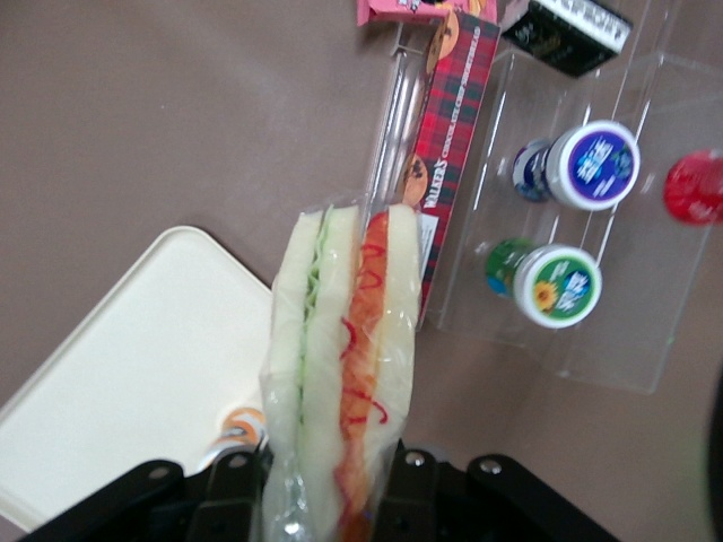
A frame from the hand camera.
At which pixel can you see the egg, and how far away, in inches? I can't tell, because I don't see any egg.
Guess how far the sandwich at (345,361) is from the lens. Report lengths in inches. Roughly is fine. Tell me briefly. 5 inches from the camera.
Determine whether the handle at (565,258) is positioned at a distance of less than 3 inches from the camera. No handle in view, so I can't say.
The spot at (623,24) — depth? Report lengths in inches. Roughly is fine. Tell me briefly. It's 11 inches away.
